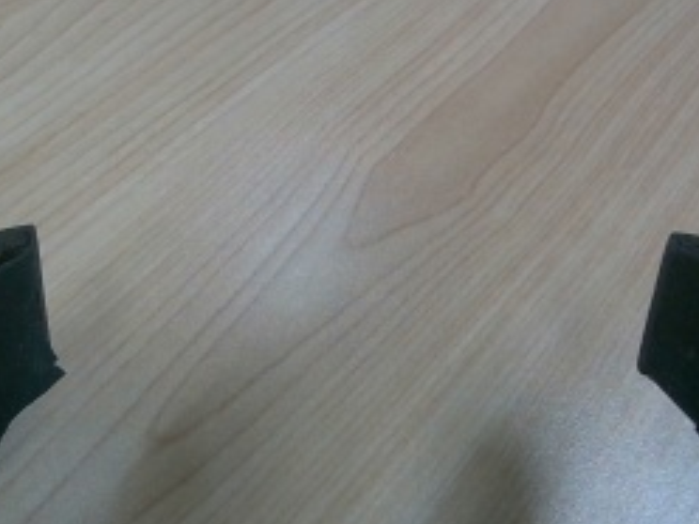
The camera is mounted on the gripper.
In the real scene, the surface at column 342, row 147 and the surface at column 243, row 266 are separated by 4cm, point to point.
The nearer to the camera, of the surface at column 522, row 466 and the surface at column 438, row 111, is the surface at column 522, row 466.
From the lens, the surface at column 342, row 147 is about 16cm away.
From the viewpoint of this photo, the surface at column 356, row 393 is 12cm away.
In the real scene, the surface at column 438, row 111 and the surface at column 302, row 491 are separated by 10cm, point to point.
